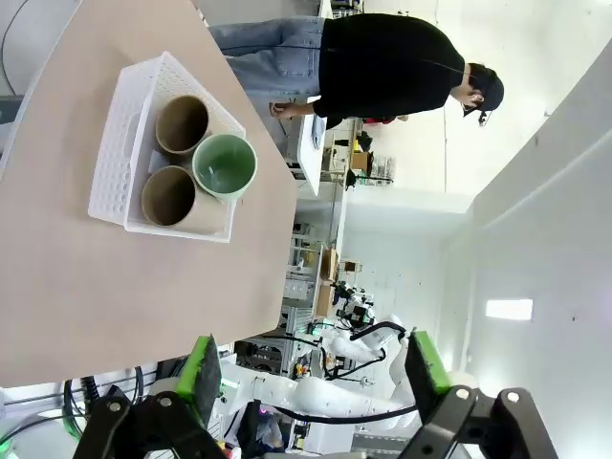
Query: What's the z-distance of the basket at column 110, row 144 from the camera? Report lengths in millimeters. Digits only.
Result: 371
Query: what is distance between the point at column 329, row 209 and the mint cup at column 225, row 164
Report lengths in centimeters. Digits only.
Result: 387.2
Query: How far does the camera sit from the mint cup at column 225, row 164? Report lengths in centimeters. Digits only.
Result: 48.7
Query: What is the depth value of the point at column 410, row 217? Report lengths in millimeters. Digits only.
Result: 4563
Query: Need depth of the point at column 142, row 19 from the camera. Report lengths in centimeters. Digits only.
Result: 37.6
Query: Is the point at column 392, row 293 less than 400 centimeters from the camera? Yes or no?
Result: no
